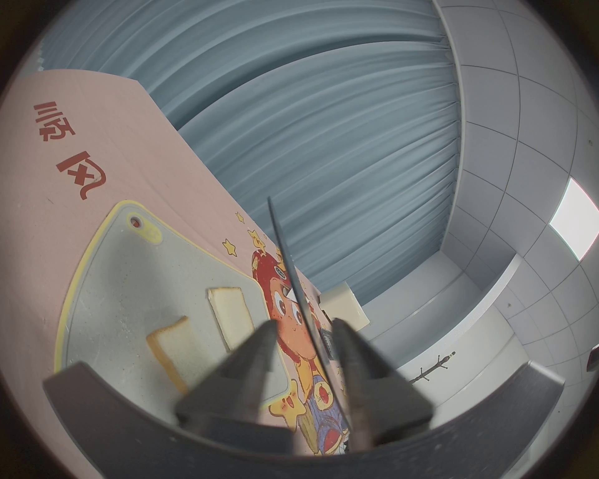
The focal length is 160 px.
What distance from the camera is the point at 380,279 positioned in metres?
2.239

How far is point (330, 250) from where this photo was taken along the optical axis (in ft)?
4.857

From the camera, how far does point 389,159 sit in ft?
3.557

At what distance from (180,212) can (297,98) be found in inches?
33.95

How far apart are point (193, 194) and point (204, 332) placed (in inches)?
9.00

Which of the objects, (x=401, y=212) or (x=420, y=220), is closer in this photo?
(x=401, y=212)

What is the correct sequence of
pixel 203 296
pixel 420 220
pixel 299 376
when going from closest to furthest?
pixel 203 296 < pixel 299 376 < pixel 420 220

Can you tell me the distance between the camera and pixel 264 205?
3.365ft

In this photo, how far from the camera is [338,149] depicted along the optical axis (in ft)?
3.108

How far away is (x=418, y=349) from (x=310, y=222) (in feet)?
8.685

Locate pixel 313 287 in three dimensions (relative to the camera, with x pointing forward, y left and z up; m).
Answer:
(0.803, -0.071, -0.249)

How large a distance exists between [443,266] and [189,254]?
3543 mm

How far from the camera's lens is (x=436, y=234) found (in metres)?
2.090

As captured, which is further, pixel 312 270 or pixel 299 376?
pixel 312 270

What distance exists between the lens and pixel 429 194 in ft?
4.810

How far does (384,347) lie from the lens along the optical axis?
2133mm

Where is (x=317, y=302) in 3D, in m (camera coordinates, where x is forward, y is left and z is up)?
(0.711, -0.085, -0.288)

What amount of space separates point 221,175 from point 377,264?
1925 mm

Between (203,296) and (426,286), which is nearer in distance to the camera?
(203,296)

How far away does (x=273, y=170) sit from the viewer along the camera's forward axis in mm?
913

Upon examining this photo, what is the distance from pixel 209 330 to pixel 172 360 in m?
0.054

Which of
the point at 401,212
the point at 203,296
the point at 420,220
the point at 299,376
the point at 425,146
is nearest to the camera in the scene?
the point at 203,296

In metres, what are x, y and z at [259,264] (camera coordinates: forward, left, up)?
(0.366, 0.092, -0.059)
